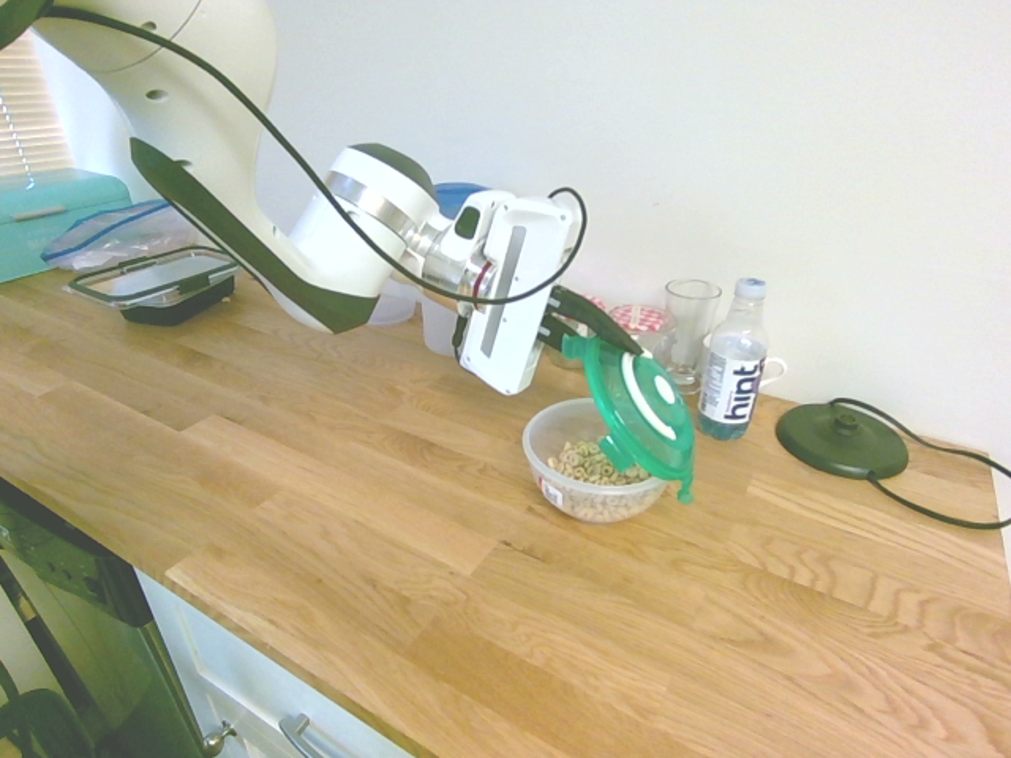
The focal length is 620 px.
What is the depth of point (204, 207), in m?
0.41
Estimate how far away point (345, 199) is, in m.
0.53
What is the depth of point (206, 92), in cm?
35.5
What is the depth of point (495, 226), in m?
0.57
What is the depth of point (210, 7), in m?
0.33
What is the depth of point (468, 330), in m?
0.64
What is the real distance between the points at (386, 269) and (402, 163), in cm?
9.4
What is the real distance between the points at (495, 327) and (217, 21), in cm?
35.4
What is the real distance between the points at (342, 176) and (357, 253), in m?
0.07
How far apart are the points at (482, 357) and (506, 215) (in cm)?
15.0
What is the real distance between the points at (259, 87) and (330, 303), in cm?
19.3
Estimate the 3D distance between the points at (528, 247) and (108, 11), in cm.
35.2
